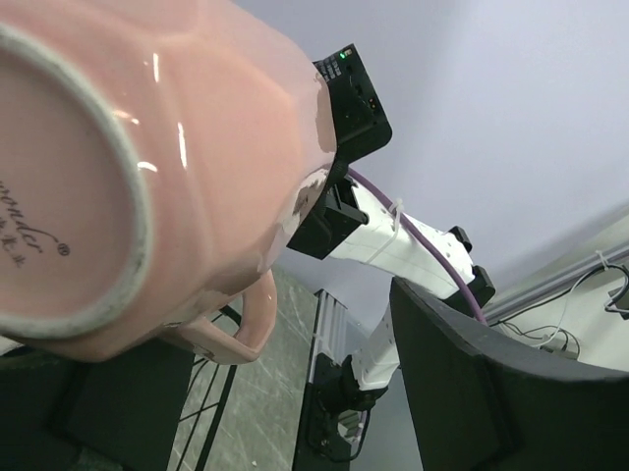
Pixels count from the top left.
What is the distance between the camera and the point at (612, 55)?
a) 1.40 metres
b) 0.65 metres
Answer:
b) 0.65 metres
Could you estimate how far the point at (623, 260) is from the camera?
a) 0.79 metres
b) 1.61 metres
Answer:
a) 0.79 metres
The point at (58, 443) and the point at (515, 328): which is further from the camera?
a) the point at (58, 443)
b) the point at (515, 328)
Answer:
b) the point at (515, 328)
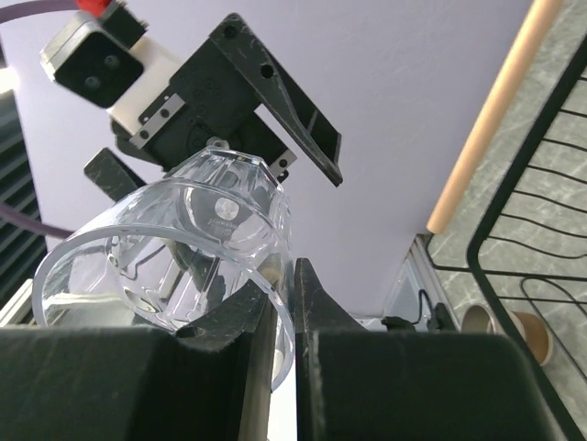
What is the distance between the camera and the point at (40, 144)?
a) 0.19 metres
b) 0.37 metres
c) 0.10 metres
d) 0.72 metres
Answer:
d) 0.72 metres
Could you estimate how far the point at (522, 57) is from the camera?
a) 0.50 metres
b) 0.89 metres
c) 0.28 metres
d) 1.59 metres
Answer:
c) 0.28 metres
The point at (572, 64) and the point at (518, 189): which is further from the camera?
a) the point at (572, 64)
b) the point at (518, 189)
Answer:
b) the point at (518, 189)
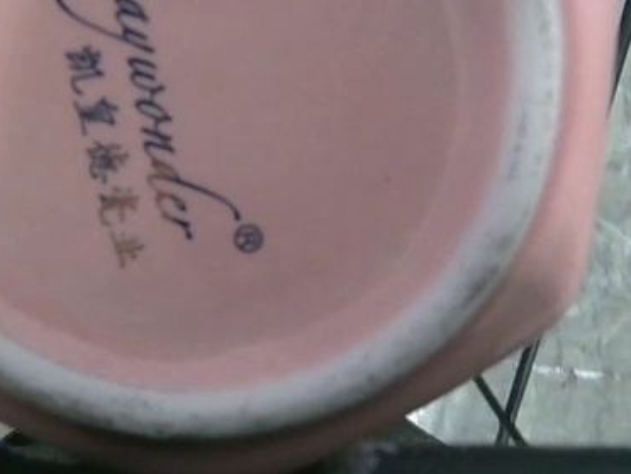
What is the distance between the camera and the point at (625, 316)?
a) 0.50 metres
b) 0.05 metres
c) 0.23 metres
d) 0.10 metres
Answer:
c) 0.23 metres
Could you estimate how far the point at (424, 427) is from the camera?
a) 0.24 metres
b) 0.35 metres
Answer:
a) 0.24 metres
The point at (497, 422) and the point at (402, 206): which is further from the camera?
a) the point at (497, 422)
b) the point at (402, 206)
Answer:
a) the point at (497, 422)
